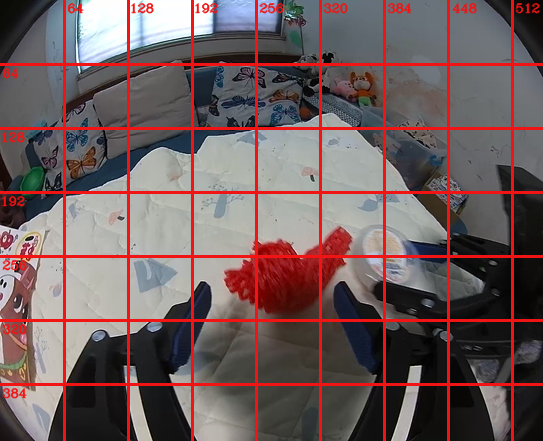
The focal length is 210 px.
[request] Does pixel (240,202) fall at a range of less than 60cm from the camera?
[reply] yes
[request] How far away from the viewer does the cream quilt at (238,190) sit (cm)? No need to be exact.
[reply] Roughly 26cm.
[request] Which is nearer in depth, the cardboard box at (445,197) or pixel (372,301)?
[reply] That's pixel (372,301).
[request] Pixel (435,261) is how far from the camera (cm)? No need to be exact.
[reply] I'd estimate 16cm.
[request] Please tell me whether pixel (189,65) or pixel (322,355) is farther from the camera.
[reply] Pixel (189,65) is the more distant one.
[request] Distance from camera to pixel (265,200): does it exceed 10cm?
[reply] yes
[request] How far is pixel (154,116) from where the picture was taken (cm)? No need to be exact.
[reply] I'd estimate 92cm.
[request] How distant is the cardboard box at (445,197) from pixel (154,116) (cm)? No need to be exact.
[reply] It comes to 154cm.
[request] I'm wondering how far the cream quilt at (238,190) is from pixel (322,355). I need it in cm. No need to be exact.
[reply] My estimate is 21cm.
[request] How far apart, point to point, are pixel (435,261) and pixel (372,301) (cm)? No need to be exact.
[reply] Just about 8cm.
